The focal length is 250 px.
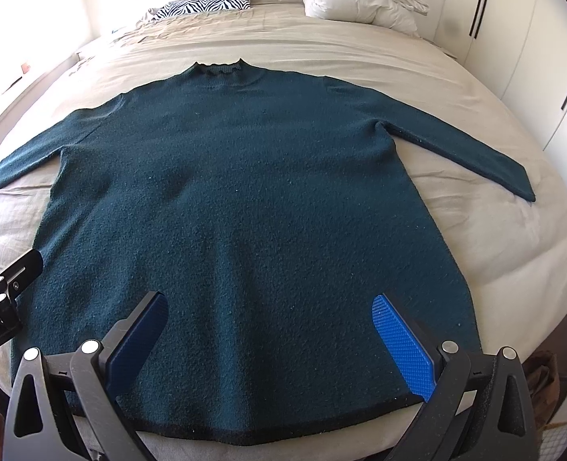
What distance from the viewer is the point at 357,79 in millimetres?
462

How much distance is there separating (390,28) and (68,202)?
147.5 cm

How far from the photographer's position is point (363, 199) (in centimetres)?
25.7

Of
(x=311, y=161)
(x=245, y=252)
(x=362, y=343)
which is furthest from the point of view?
(x=311, y=161)

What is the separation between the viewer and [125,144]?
1.008 ft

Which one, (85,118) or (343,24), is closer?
(85,118)

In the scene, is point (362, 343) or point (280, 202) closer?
point (362, 343)

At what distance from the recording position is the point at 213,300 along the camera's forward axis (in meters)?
0.197

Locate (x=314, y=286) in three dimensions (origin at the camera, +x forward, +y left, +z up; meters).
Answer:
(0.208, -0.026, -0.048)

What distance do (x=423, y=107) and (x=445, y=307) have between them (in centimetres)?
42.8

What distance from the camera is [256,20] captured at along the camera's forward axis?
819 millimetres

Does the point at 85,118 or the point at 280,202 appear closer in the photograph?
the point at 280,202

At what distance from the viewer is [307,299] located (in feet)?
0.660

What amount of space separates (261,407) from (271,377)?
2.6 cm

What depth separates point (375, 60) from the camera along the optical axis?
0.556 m

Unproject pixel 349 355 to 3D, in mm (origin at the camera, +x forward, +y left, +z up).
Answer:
(176, -54, -100)

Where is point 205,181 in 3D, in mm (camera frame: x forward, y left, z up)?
(268, 88, 55)

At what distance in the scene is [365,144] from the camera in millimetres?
309

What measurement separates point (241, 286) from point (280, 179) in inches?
5.00

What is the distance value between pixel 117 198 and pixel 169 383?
0.220 m

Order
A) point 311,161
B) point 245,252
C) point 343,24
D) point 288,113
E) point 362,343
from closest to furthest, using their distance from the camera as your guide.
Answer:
point 362,343
point 245,252
point 311,161
point 288,113
point 343,24

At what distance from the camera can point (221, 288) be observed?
203mm

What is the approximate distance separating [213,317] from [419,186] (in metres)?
0.291
